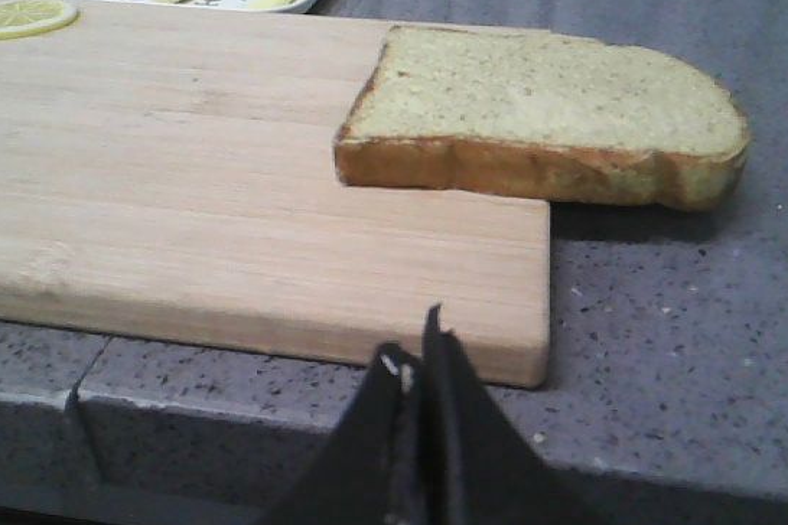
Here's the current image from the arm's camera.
to get to the bread, which way does the gripper go and how far on each axis
Reply in plain English.
Estimate: 41 mm to the right, 10 mm up and 152 mm forward.

From the jaws, how far left or right is the wooden cutting board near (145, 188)? Tell me briefly.
Roughly 92 mm to the left.

vertical offset, wrist-cam image, gripper line to the lemon near (16, 18)
Tell me briefly.
Shift 28 mm up to line up.

Left or right of the claw is the lemon near (16, 18)? Tell me briefly.
left

